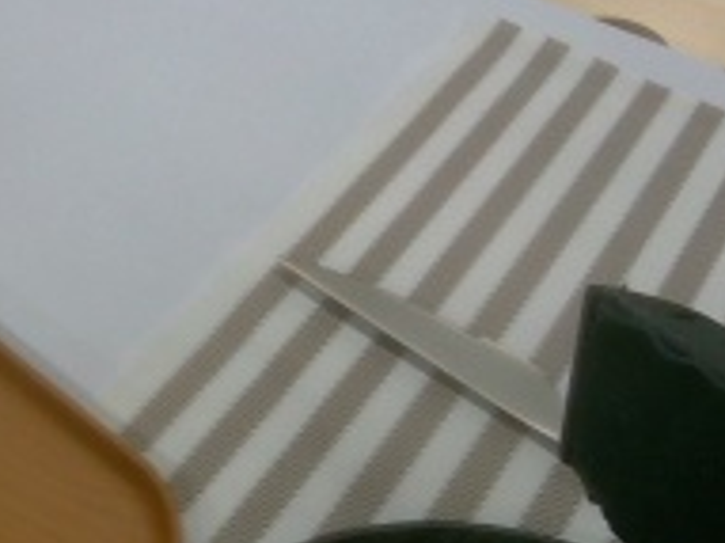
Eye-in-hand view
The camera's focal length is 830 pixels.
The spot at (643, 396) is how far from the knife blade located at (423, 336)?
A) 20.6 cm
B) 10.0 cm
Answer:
A) 20.6 cm
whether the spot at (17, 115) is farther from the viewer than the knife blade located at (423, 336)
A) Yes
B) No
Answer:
A) Yes
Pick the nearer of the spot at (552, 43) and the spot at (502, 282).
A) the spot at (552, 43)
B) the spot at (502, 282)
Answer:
B) the spot at (502, 282)
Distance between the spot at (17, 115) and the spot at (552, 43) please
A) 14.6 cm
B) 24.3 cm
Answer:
B) 24.3 cm
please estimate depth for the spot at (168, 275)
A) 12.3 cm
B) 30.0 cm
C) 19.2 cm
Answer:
B) 30.0 cm
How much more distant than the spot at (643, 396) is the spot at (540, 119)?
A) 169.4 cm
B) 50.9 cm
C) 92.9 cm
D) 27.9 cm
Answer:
D) 27.9 cm
